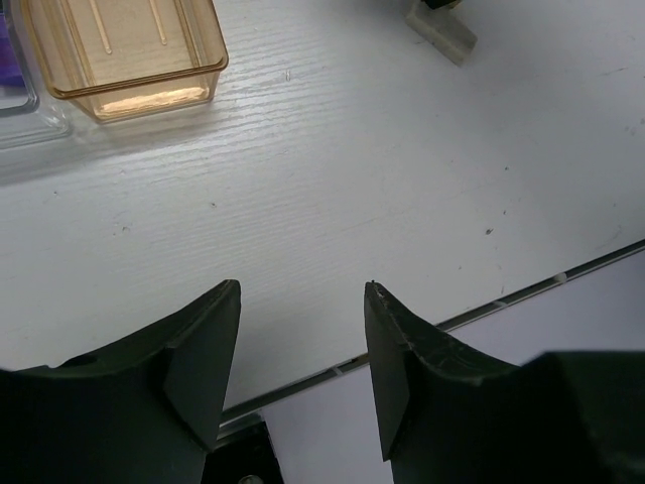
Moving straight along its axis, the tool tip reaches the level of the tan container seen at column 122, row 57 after 15 centimeters.
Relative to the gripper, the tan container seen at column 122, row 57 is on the left.
